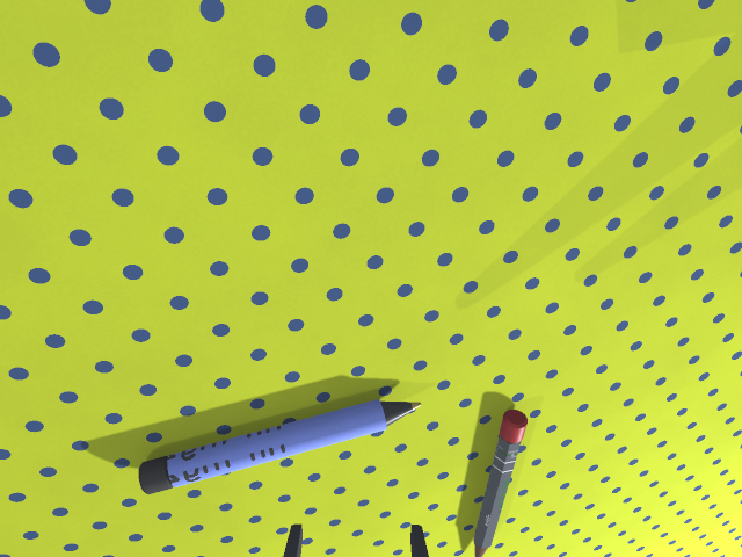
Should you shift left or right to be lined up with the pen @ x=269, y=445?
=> Left.
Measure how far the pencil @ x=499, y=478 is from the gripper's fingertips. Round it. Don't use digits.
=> Ten centimetres.
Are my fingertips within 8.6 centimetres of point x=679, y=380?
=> No.
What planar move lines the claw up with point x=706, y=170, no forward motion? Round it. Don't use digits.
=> Right by ten centimetres; up by eight centimetres.
